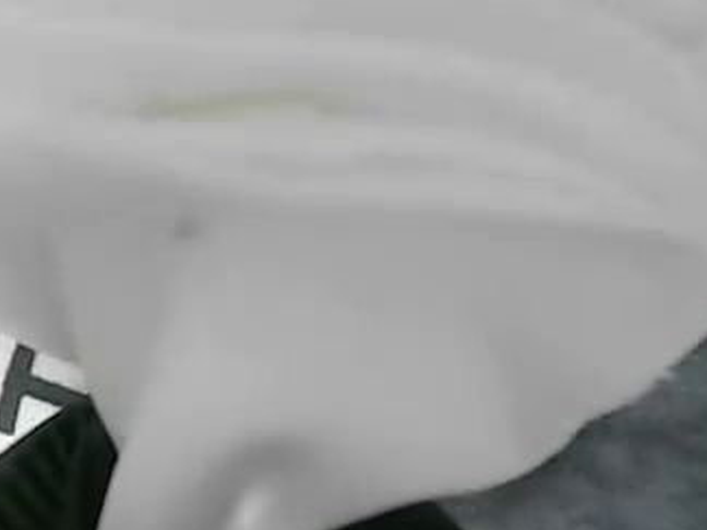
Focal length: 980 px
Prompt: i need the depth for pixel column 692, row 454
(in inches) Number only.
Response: 7.1

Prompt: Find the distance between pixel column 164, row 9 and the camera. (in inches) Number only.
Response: 4.8

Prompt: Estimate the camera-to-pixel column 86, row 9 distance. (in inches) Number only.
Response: 4.8

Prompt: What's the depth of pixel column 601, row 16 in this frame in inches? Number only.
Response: 5.1

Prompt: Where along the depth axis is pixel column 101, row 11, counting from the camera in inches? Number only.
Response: 4.8

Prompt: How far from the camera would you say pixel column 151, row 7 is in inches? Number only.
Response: 4.8

